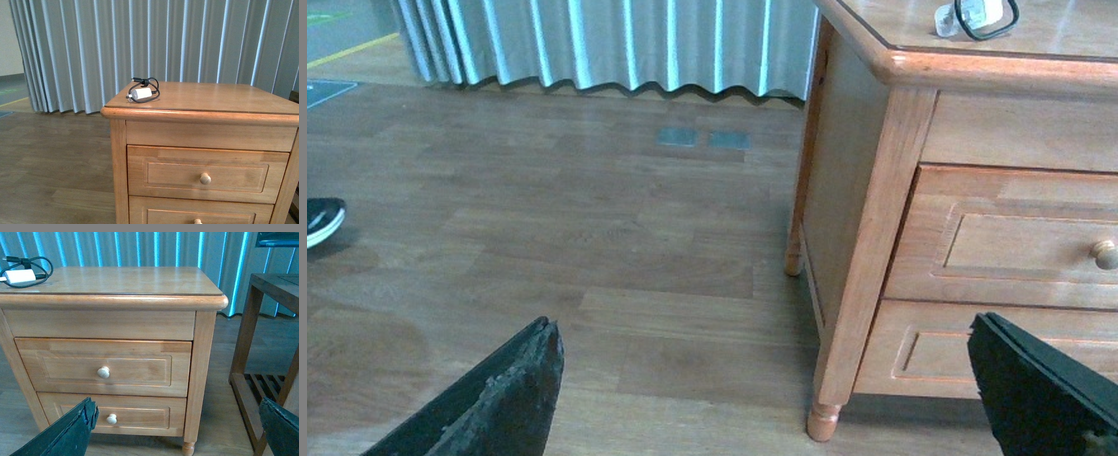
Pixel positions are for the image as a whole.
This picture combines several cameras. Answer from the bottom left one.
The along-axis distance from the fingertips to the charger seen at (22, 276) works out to 338 millimeters.
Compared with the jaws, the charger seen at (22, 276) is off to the left.
